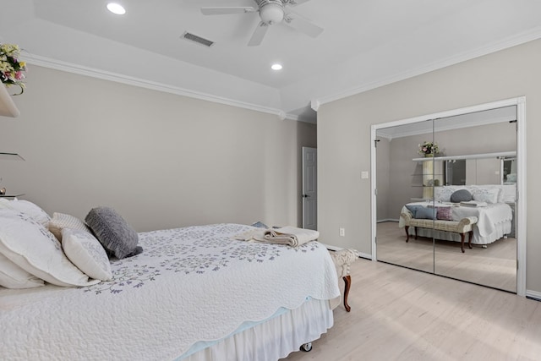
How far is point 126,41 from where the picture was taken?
10.7 ft

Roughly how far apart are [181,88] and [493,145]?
13.2ft

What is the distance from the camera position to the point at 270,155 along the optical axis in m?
5.16

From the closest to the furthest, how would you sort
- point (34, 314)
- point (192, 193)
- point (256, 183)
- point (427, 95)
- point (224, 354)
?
point (34, 314)
point (224, 354)
point (427, 95)
point (192, 193)
point (256, 183)

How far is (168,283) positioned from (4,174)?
2865mm

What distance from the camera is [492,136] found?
294 centimetres

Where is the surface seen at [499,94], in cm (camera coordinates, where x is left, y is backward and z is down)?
(-240, -286, -91)

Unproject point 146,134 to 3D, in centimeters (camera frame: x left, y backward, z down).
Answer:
(172, -378, -65)

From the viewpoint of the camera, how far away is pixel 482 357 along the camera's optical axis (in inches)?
70.9

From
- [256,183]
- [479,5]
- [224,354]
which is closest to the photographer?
[224,354]

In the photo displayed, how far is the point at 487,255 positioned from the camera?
3033mm

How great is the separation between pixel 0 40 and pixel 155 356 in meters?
3.47

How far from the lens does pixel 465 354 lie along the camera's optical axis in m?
1.83

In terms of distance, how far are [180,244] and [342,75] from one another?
3.33m

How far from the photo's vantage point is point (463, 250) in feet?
10.5

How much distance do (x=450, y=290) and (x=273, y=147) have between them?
3.47 metres

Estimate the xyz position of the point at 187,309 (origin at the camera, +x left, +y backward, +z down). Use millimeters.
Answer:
(402, -1312, 620)

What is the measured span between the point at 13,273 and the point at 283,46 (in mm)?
3319

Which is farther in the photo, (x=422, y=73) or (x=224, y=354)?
(x=422, y=73)

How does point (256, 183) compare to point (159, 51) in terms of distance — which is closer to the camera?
point (159, 51)

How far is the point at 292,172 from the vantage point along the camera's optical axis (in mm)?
5512

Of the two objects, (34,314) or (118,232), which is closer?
(34,314)

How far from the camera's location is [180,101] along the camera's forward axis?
13.5ft
